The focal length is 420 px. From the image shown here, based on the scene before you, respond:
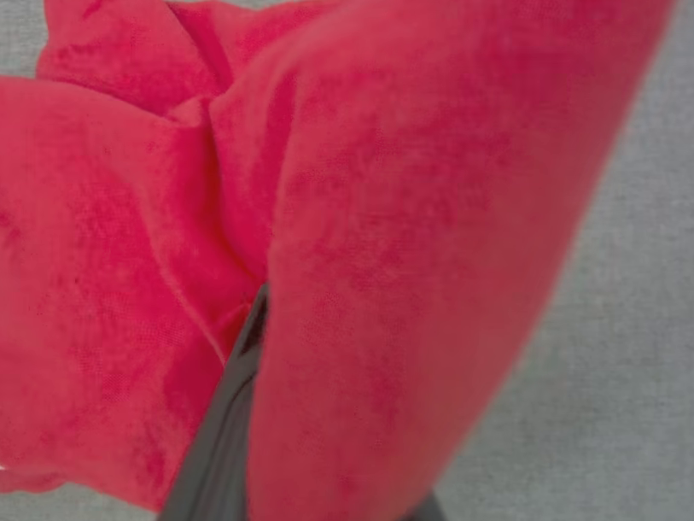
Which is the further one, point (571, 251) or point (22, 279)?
point (571, 251)

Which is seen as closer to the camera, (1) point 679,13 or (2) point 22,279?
(2) point 22,279

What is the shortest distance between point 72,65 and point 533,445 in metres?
0.220

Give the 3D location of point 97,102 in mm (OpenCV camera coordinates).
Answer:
(-80, -51, 125)

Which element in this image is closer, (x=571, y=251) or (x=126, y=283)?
(x=126, y=283)

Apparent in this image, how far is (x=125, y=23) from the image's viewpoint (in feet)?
0.451

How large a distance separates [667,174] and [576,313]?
61 mm

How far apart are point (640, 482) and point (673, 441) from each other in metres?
0.019

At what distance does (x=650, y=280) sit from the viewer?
162 mm

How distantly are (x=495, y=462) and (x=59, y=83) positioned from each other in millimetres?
207

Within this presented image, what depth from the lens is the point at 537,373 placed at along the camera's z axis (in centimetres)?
16.0

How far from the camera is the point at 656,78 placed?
0.165 m

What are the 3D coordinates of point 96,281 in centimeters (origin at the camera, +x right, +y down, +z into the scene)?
(-8.5, 0.7, 13.1)

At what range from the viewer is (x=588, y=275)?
161 mm

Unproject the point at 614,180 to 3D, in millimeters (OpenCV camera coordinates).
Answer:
(96, -29, 163)

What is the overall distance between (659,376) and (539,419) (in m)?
0.046

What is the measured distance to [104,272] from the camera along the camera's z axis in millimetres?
132

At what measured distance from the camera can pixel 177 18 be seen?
13.9 cm

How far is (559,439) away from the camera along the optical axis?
161 mm

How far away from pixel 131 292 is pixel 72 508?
0.106 meters

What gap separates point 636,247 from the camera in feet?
0.533
